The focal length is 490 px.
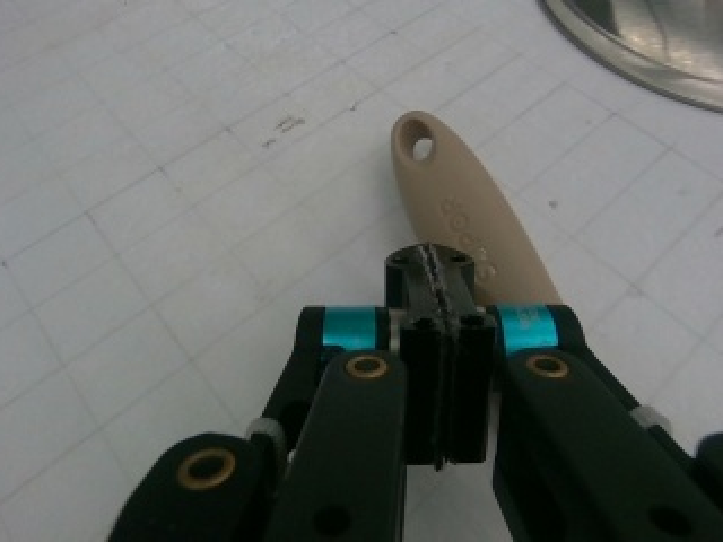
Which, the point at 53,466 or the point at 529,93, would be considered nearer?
the point at 53,466

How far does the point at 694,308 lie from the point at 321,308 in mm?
96

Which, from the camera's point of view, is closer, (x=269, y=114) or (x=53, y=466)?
(x=53, y=466)

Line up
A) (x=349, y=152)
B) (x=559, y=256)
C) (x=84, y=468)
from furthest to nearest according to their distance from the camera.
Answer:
(x=349, y=152) > (x=559, y=256) > (x=84, y=468)

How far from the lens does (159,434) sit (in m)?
0.11

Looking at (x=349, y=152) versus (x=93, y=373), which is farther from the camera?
(x=349, y=152)

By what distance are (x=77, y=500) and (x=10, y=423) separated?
0.085ft

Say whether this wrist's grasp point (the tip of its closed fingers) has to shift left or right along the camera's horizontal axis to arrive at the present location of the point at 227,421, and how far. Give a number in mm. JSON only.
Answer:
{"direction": "left", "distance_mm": 42}

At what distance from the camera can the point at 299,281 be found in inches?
5.00

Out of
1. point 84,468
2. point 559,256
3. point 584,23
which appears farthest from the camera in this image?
point 584,23

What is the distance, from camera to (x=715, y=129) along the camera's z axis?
147mm

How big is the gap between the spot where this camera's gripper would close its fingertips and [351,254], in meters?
0.03

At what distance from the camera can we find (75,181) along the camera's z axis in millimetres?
147

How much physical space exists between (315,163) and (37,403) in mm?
93

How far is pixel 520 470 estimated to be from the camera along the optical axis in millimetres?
65

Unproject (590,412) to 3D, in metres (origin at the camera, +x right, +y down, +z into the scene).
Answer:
(0.027, 0.017, 0.057)

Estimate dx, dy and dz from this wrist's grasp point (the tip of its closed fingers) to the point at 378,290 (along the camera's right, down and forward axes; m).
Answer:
(-0.008, -0.002, 0.013)

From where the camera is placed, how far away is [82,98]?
0.17 m

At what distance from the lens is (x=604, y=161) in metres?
0.14

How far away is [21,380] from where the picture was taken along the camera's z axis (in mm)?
118

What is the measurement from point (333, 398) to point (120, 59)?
0.17 metres

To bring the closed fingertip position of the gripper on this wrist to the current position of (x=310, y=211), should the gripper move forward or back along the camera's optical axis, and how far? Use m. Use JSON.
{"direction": "forward", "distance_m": 0.026}

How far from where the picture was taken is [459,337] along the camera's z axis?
0.07m

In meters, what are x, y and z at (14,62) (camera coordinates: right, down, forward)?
(-0.123, -0.074, 0.176)

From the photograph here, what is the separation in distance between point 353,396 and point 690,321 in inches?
3.87

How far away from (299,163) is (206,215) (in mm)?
31

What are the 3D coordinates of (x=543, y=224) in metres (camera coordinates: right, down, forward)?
(0.050, -0.013, 0.132)
